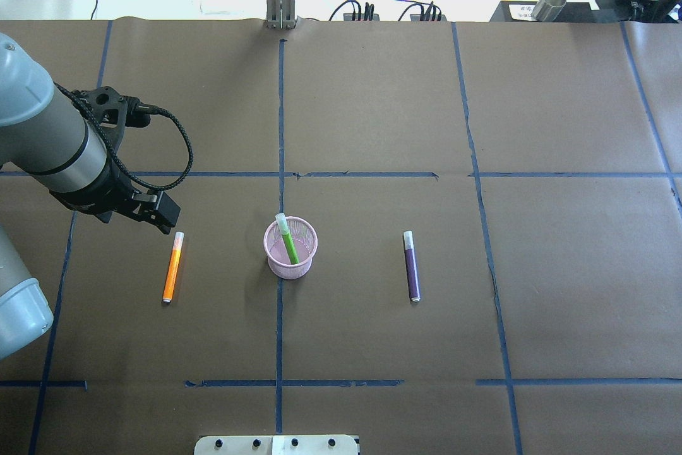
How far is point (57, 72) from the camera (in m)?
0.979
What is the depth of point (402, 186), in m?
0.890
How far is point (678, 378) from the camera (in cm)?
76.4
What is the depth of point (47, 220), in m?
0.858
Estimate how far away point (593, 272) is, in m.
0.828
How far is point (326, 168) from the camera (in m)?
0.901
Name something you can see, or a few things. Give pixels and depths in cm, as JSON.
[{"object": "green highlighter pen", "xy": [281, 220], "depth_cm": 75.6}, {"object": "orange highlighter pen", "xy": [178, 241], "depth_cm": 84.1}, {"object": "pink mesh pen holder", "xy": [304, 246], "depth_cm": 83.2}, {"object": "steel cup", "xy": [545, 11], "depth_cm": 107.5}, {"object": "purple highlighter pen", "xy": [412, 270], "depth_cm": 81.7}, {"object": "aluminium frame post", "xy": [280, 14], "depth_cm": 99.2}]
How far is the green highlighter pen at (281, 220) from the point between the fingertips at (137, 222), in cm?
24.0
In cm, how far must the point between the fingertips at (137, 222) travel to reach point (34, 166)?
23.3
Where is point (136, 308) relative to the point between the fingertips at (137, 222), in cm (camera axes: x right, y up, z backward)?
-6.2, -15.3, -17.2
